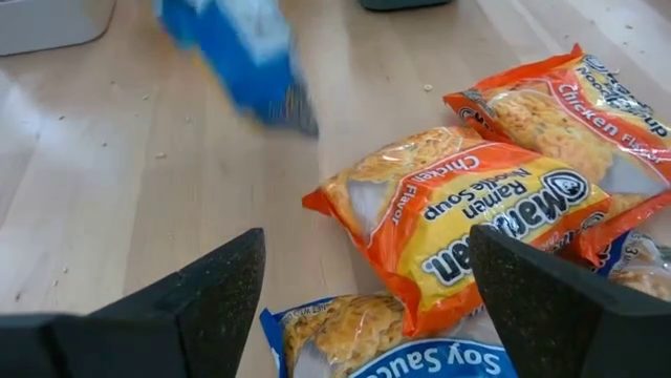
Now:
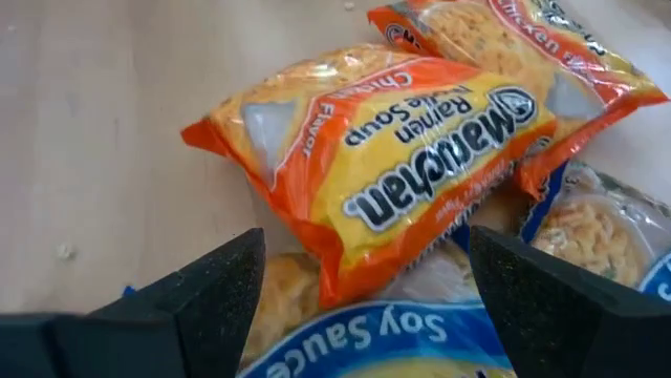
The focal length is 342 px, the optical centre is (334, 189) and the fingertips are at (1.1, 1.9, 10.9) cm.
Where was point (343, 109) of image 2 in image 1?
[423, 190]
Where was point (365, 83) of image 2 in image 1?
[440, 165]
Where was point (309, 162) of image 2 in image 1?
[397, 229]
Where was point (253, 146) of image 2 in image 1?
[355, 214]
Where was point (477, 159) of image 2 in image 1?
[532, 231]
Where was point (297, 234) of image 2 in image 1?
[386, 282]
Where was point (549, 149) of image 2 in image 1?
[608, 221]
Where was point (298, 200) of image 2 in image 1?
[388, 256]
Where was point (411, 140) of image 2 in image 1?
[475, 216]
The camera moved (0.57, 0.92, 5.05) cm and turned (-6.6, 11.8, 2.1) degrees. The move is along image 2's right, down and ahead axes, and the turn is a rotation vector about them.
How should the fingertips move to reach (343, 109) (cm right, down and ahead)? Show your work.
In image 1: (423, 190)
Lens distortion: small
Corrected for the turn = (423, 190) rotated by (6.6, -11.8, -2.1) degrees = (350, 149)
Parallax in y = 149 − 109 = 40 px
Pixels from centre = 149 − 189 = -40 px
Depth = (focal length × move down − pixels from centre × move ahead) / parallax = (342 × 0.92 − (-40) × 5.05) / 40 = (314.64 − (-202)) / 40 = 516.64 / 40 = 12.9 cm
Right of the camera = (x − centre x) × depth / focal length = (343 − 334) × 12.9 / 342 = 0.3 cm
Down from the camera = (y − centre y) × depth / focal length = (109 − 189) × 12.9 / 342 = -3.0 cm
From the fingertips = (right, down, depth) − fingertips = (0.3, -3.0, 12.9) − (1.1, 1.9, 10.9) = (-0.8, -4.9, 2.0) cm
Would the fingertips close on that exact spot? no
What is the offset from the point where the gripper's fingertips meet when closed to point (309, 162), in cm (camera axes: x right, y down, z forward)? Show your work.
In image 1: (397, 229)
Lens distortion: small
Corrected for the turn = (397, 229) rotated by (6.6, -11.8, -2.1) degrees = (326, 188)
Parallax in y = 188 − 162 = 26 px
Pixels from centre = 188 − 189 = -1 px
Depth = (focal length × move down − pixels from centre × move ahead) / parallax = (342 × 0.92 − (-1) × 5.05) / 26 = (314.64 − (-5.05)) / 26 = 319.69 / 26 = 12.3 cm
Right of the camera = (x − centre x) × depth / focal length = (309 − 334) × 12.3 / 342 = -0.9 cm
Down from the camera = (y − centre y) × depth / focal length = (162 − 189) × 12.3 / 342 = -1.0 cm
From the fingertips = (right, down, depth) − fingertips = (-0.9, -1.0, 12.3) − (1.1, 1.9, 10.9) = (-2.0, -2.9, 1.4) cm
Would the fingertips close on that exact spot? no
